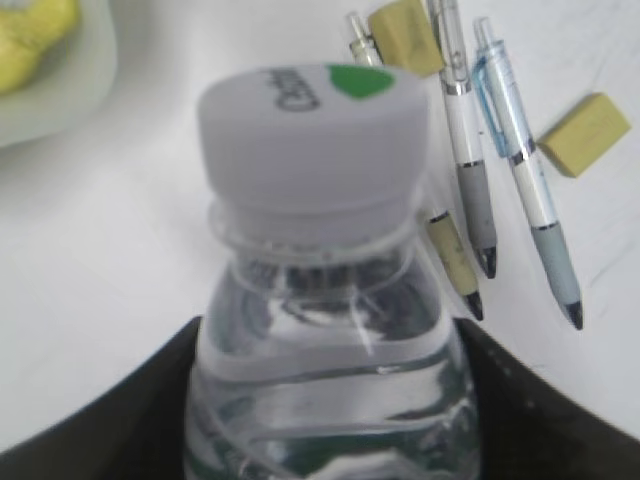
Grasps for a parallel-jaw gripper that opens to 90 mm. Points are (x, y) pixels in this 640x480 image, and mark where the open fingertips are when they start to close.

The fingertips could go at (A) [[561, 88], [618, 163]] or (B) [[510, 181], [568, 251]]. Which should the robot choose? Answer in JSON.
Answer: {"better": "A", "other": "misses"}

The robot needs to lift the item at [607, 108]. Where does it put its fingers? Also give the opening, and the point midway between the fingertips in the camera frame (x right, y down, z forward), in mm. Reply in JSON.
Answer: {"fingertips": [[550, 96], [612, 169]], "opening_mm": 43, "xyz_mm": [110, -37, 208]}

